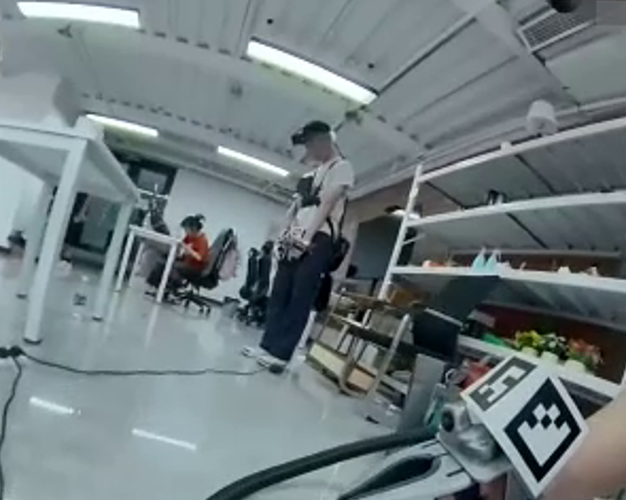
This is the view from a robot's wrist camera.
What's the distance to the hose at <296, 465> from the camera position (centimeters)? 60
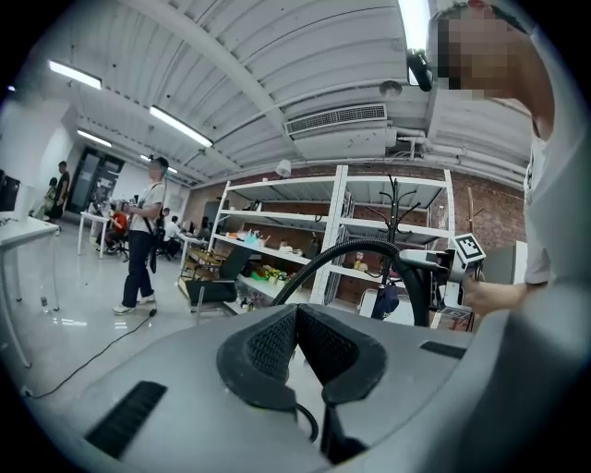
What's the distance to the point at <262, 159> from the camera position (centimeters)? 302
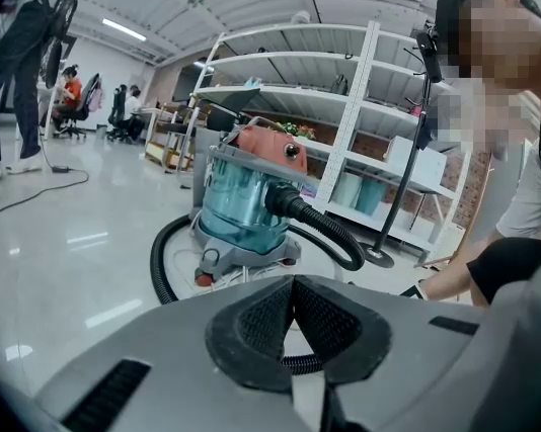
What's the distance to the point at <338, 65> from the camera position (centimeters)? 92
